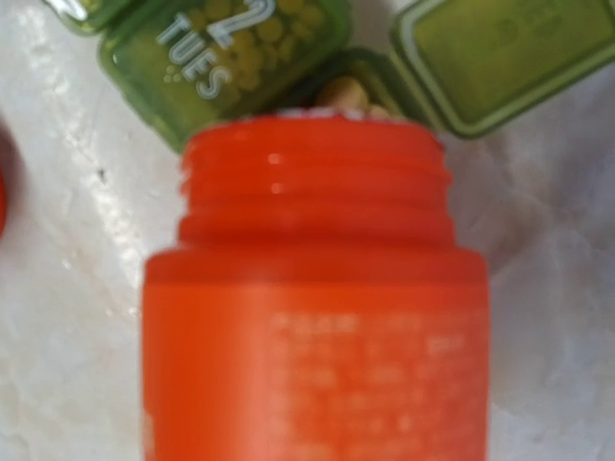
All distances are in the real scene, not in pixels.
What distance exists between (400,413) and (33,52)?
10.7 cm

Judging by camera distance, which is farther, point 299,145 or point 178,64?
point 178,64

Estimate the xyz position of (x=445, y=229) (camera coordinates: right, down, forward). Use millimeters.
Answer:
(19, 0, 64)

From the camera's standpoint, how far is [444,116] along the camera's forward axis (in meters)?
0.091

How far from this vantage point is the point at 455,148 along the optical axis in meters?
0.114

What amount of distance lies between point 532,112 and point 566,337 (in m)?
0.071

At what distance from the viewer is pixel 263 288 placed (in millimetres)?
51

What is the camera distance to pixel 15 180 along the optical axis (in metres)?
0.112

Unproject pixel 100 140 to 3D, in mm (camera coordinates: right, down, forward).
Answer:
(-48, -21, 110)

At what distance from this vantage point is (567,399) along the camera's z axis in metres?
0.147

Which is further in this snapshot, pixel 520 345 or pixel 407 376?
pixel 520 345

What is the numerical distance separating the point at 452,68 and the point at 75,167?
88mm

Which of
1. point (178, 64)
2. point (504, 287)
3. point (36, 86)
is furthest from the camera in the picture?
point (504, 287)

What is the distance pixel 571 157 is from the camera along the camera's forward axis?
11.5 cm

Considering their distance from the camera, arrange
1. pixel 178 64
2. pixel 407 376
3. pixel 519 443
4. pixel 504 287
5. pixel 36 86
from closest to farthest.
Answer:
pixel 407 376
pixel 178 64
pixel 36 86
pixel 504 287
pixel 519 443

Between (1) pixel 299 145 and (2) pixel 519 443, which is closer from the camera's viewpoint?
(1) pixel 299 145

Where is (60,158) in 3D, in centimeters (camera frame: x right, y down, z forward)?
(-5.9, -1.7, 11.1)

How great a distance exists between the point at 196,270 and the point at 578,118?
104 millimetres

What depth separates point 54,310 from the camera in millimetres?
127

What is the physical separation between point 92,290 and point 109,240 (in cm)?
1.6

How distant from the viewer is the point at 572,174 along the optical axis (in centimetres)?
11.7

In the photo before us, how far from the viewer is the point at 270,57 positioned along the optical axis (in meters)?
0.082
